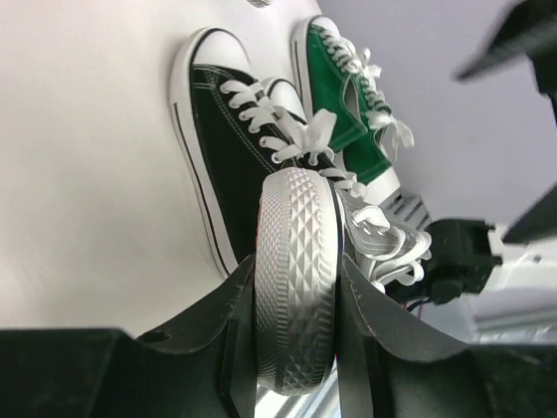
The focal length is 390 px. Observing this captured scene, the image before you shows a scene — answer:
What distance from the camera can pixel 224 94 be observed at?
345 mm

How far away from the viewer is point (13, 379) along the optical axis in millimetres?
33

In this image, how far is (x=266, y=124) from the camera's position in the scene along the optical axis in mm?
333

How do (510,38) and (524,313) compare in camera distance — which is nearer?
(510,38)

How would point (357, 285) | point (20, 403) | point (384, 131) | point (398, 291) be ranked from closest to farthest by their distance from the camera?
1. point (20, 403)
2. point (357, 285)
3. point (398, 291)
4. point (384, 131)

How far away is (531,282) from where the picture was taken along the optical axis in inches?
16.44

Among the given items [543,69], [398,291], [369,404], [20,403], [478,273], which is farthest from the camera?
[398,291]

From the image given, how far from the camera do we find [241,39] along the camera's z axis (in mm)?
477

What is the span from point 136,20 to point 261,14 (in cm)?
22.6

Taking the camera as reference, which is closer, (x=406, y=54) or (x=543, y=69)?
(x=543, y=69)

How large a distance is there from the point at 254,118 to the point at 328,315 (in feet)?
0.801

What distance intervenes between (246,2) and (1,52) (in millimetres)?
336

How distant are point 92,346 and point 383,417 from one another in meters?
0.046

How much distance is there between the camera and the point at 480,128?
66.7 centimetres

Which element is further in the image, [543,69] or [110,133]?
[110,133]

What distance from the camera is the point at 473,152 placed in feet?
2.259

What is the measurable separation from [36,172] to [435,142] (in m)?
0.654

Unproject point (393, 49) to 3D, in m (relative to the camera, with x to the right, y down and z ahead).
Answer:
(0.209, -0.290, 0.698)

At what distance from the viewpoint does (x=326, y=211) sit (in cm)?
12.8

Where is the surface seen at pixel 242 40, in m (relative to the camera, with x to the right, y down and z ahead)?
(-0.044, -0.206, 0.478)

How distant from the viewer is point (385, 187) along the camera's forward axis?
661 millimetres

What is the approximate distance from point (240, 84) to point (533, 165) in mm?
561

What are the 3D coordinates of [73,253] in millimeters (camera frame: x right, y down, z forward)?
(-130, 28, 250)
